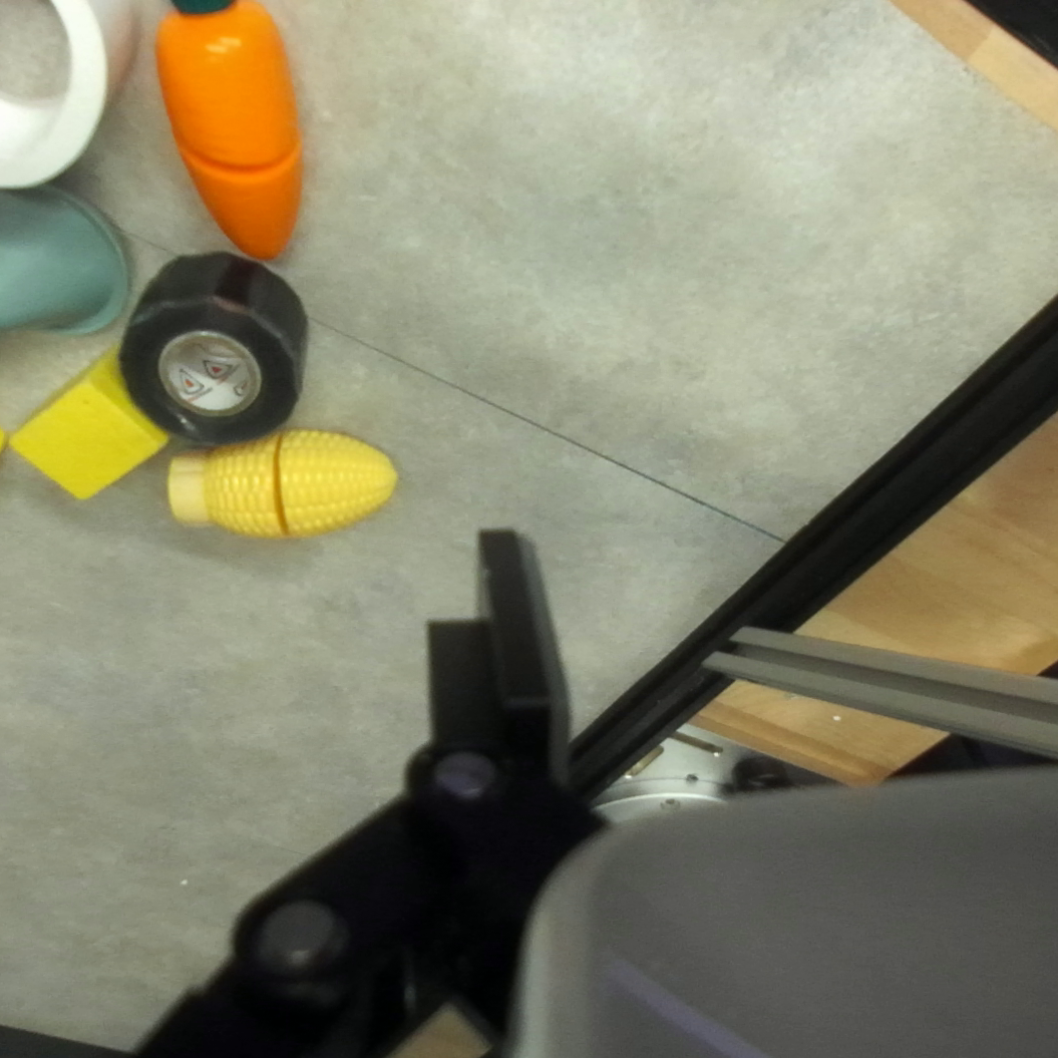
If the yellow block seen at (92, 426) should be pushed toward the toy corn, do the fingers go on its right or left side in the camera image? Answer: Left.
In a left-right mirrored copy of this photo, which side shows the yellow block seen at (92, 426), left or right? Answer: Right.
